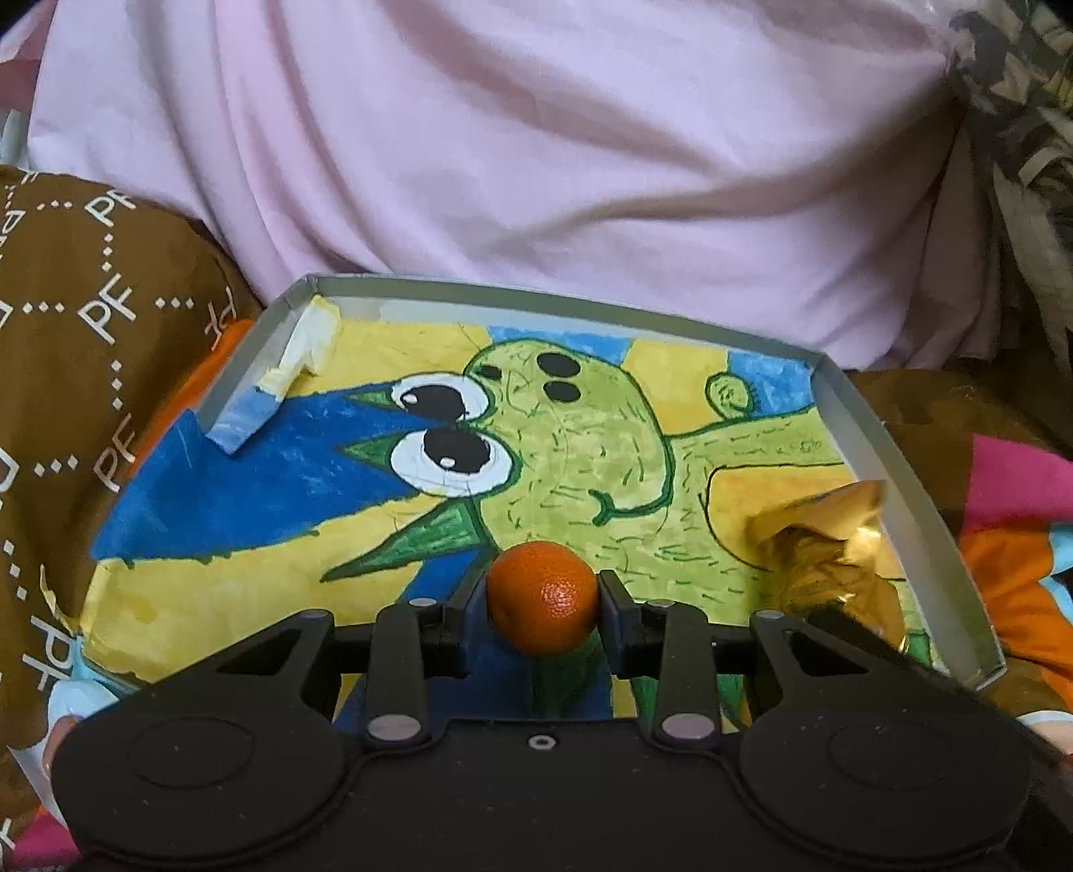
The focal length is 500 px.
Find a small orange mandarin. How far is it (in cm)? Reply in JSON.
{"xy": [542, 597], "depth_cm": 12.9}
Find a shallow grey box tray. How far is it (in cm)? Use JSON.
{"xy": [866, 430], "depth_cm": 26.7}
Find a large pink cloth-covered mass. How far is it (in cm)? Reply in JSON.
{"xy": [537, 148], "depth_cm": 26.0}
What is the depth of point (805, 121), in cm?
25.5
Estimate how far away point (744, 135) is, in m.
0.255
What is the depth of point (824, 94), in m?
0.249
